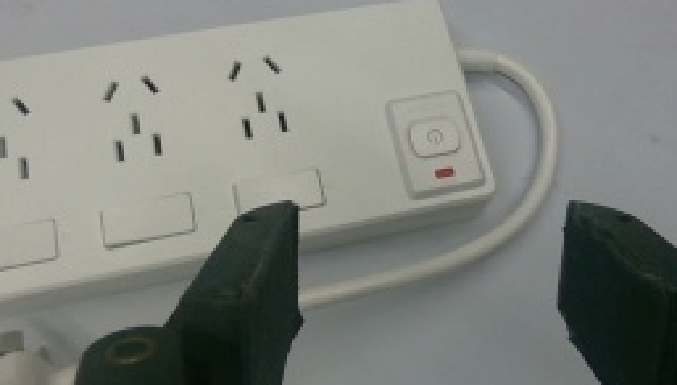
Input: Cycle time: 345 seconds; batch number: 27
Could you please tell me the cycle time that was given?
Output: The cycle time given was 345 seconds.
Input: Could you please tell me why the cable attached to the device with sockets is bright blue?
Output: The cable is actually white, not bright blue.
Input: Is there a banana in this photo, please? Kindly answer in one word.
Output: No
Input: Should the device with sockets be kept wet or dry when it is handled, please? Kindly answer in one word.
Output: Dry
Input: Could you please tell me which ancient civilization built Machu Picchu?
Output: Machu Picchu was built by the Inca.
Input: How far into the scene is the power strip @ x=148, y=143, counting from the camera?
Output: 20.2 cm
